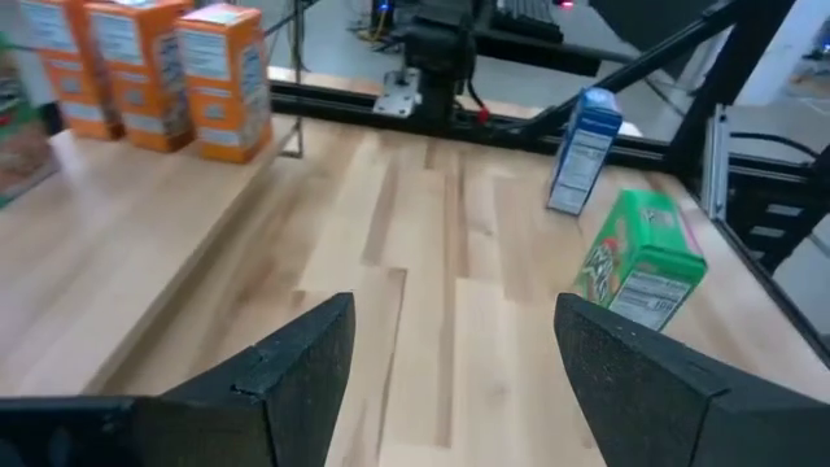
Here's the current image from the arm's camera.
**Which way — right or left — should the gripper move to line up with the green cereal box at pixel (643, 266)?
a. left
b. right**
b.

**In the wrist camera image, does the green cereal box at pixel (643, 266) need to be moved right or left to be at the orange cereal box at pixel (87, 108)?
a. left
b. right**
a.

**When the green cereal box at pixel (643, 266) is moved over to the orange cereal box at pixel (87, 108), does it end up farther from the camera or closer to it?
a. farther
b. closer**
a.

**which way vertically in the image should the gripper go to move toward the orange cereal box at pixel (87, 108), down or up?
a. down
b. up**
b.

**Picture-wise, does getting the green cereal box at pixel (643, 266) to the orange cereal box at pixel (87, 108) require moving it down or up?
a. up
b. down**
a.

